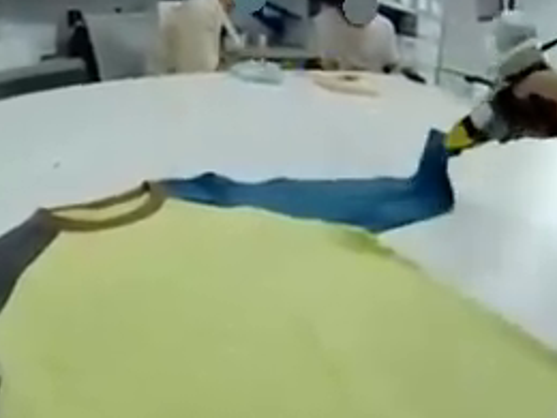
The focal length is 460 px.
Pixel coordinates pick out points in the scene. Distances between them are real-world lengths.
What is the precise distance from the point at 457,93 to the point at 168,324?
198.3 cm

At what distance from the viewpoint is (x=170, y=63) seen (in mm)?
1601

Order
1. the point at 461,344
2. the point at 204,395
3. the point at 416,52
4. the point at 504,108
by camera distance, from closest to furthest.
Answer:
the point at 204,395, the point at 461,344, the point at 504,108, the point at 416,52

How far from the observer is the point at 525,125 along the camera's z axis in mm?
493

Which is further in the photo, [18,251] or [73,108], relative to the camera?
[73,108]

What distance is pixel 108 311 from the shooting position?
27.8 cm

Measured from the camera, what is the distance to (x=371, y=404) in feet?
0.797

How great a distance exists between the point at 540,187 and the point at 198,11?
4.179ft

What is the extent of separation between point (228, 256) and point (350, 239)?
126mm

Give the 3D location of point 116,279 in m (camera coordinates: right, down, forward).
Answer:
(-0.117, 0.050, 0.313)

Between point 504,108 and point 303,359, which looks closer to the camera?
point 303,359

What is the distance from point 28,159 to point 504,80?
2.006 feet

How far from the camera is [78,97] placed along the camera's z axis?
3.044 feet

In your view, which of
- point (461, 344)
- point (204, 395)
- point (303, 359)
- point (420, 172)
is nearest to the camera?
point (204, 395)

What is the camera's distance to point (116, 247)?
13.91 inches

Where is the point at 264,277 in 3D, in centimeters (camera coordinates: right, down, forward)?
(-1.0, 5.2, 34.5)

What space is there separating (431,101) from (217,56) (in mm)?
761

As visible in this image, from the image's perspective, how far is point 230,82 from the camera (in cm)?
119.5

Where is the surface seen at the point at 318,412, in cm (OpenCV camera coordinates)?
(2.5, 10.8, 23.1)

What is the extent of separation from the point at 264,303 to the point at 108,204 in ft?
0.673

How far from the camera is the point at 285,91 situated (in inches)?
45.51

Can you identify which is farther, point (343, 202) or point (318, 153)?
point (318, 153)

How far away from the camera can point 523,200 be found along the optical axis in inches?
26.05
